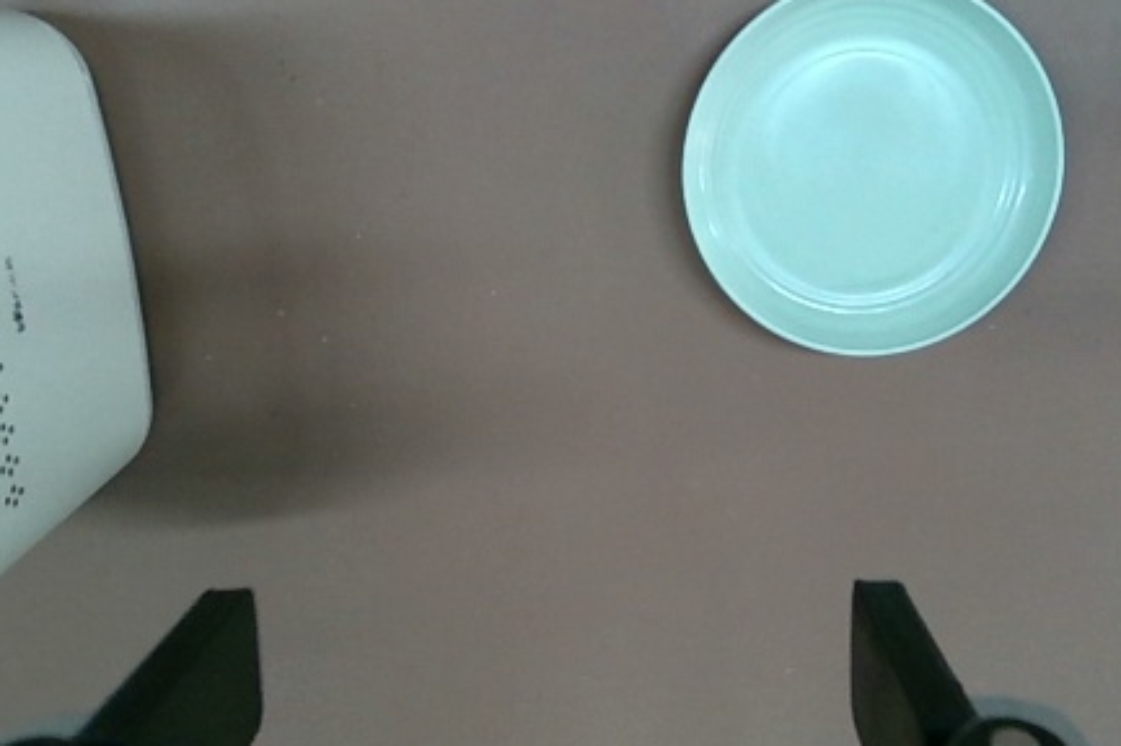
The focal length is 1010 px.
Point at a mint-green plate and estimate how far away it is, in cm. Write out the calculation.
Location: (871, 138)
Opposite edges: (684, 163), (1062, 163)
Size in the image = 1062 - 684 = 378 px
Physical size ≈ 19.9 cm
Depth = focal length × physical size / size in the image = 1010 × 19.9 / 378 = 53.2 cm
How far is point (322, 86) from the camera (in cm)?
52.1
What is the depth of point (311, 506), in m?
0.562
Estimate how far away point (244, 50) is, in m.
0.517
